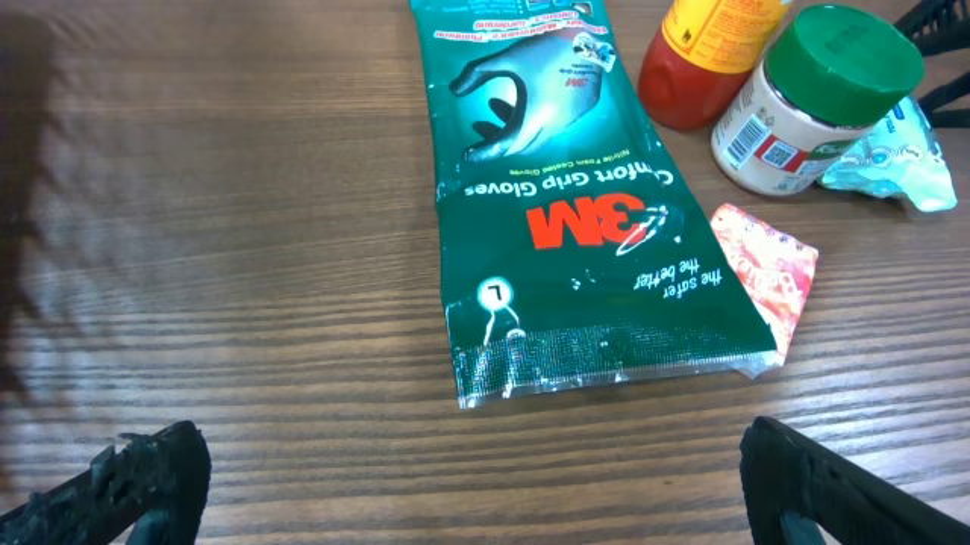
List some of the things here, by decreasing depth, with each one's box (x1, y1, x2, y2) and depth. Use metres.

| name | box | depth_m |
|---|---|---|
| light blue plastic packet | [820, 97, 958, 212] | 0.286 |
| red and yellow bottle | [638, 0, 791, 130] | 0.272 |
| green glove packet | [411, 0, 776, 409] | 0.229 |
| jar with green lid | [711, 5, 925, 195] | 0.229 |

